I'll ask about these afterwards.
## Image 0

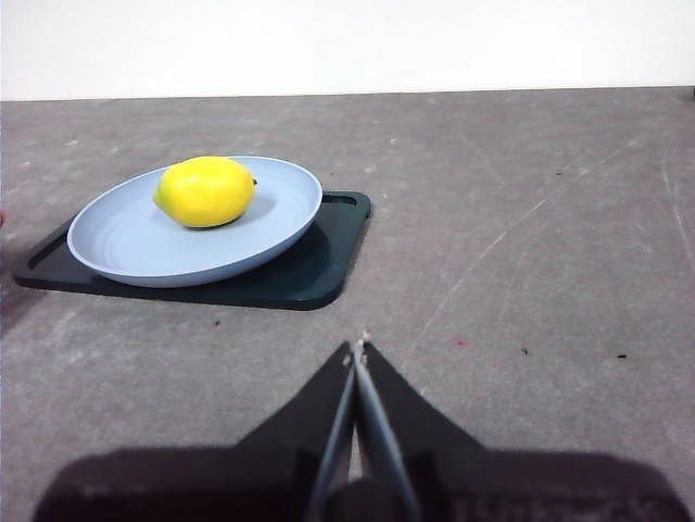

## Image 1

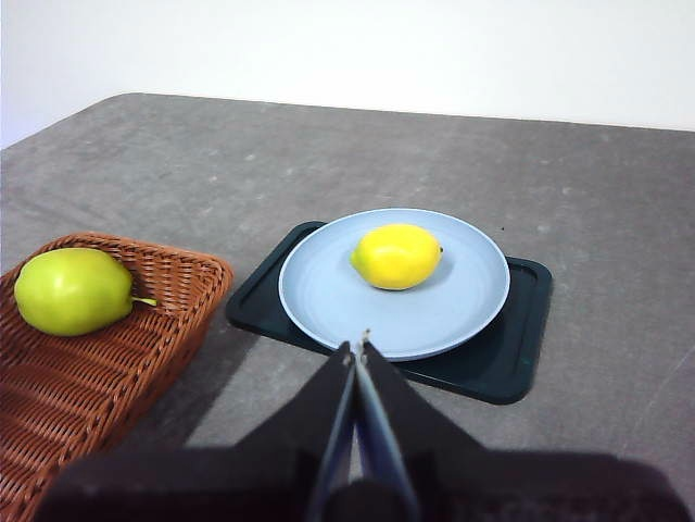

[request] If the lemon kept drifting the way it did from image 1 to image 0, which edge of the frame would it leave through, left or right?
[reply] Left.
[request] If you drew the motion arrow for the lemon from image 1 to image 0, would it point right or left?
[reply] Left.
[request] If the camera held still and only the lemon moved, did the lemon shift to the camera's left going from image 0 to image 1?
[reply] No.
